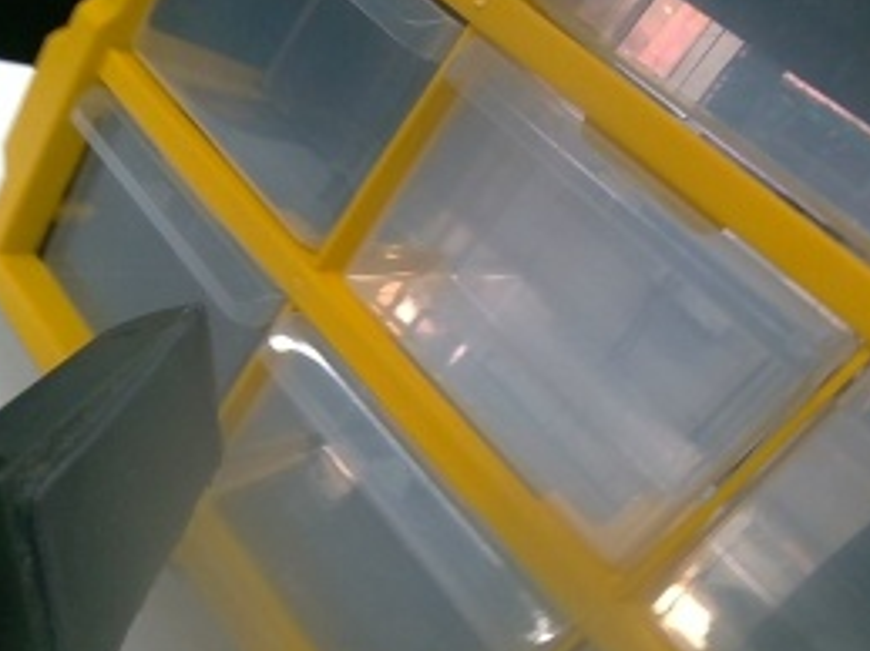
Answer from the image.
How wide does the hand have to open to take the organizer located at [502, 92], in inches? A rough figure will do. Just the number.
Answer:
3
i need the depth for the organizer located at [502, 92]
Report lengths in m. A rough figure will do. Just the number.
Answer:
0.18
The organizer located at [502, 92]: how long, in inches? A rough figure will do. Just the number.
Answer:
4
